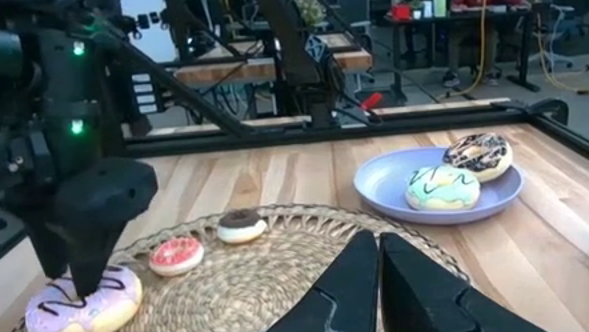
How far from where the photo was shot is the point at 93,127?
0.35 m

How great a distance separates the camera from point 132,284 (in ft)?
1.20

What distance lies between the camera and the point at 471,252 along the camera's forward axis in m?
0.39

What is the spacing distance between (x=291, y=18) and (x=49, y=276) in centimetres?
43.4

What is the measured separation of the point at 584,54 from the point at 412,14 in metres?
1.77

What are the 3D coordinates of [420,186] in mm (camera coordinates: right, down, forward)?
(138, 22, 463)

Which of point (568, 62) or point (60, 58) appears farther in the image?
point (568, 62)

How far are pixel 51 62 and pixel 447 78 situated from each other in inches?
150.74

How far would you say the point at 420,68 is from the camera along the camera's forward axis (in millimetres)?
3797

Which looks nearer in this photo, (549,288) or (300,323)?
(300,323)

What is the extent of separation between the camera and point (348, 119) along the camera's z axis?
0.78m

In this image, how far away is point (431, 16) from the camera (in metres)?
3.38

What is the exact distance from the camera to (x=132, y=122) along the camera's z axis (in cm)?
81.8

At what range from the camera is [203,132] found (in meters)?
0.82

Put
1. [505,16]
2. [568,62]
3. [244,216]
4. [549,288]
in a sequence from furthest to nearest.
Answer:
[568,62], [505,16], [244,216], [549,288]

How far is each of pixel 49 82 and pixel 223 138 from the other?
454 millimetres

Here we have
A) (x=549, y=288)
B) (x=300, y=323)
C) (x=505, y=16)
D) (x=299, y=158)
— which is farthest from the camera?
(x=505, y=16)

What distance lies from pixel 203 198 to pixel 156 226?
3.12 inches

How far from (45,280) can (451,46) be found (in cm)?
377.6

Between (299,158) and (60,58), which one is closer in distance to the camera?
(60,58)

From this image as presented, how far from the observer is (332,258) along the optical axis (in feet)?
1.34

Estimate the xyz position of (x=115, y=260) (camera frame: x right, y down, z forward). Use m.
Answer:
(-0.178, 0.095, 0.452)

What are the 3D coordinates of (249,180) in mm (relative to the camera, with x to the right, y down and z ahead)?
(-62, 21, 631)
